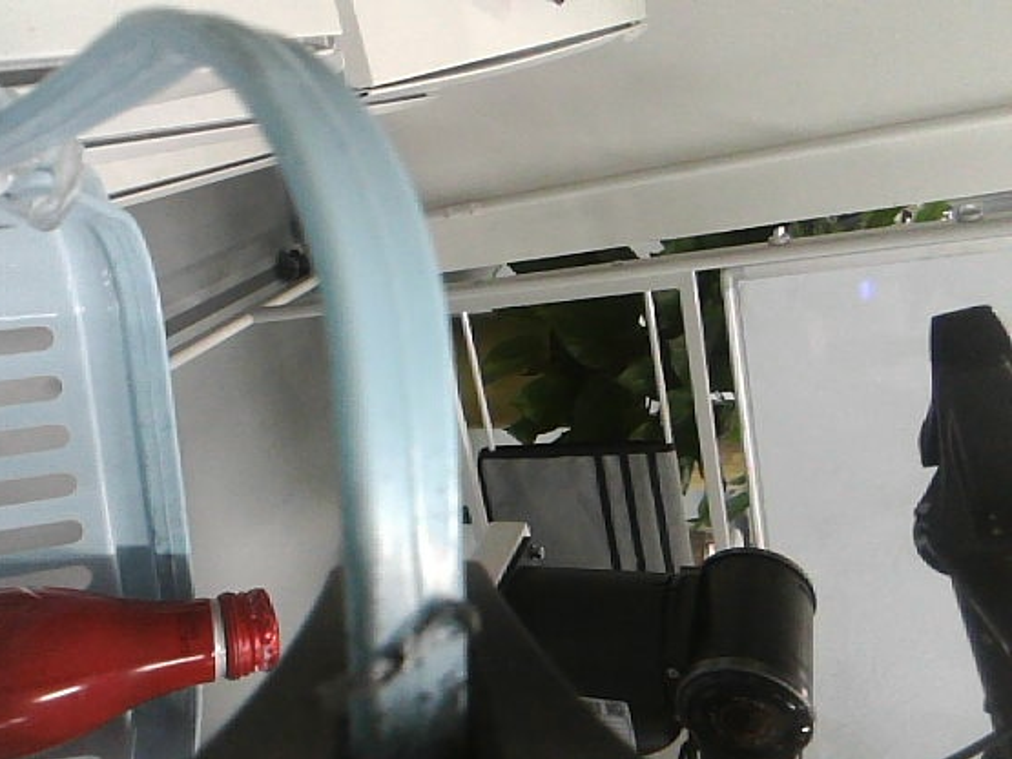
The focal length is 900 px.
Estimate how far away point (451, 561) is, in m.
0.079
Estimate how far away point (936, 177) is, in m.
0.994
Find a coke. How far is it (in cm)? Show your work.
Location: (28, 663)
Edges: (47, 588), (66, 744)
Span in pixels = sqrt((66 - 47)^2 + (744 - 588)^2) = 157 px
True span ≈ 4.6 cm
Distance = focal length * true span / span in pixels = 900 * 4.6 / 157 = 26.4 cm
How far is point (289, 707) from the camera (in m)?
0.076
